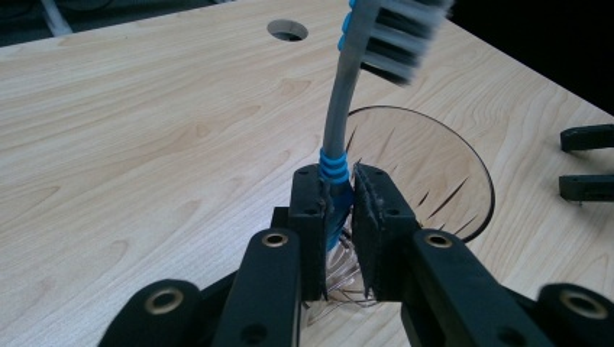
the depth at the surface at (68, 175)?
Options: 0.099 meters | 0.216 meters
0.216 meters
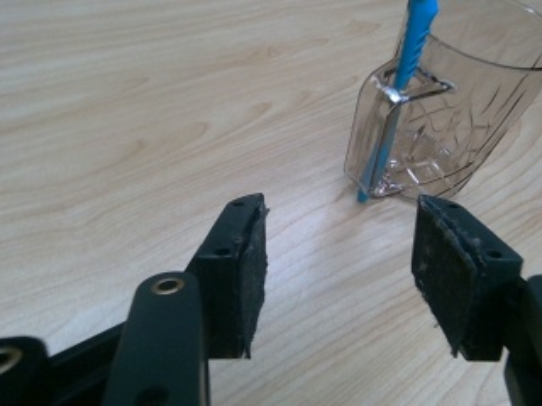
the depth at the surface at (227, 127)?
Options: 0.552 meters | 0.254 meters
0.254 meters
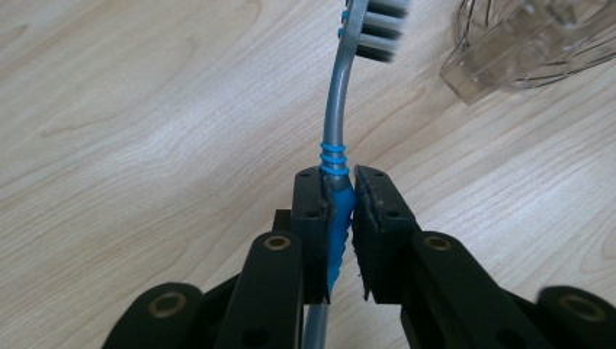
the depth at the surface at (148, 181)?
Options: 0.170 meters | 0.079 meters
0.170 meters
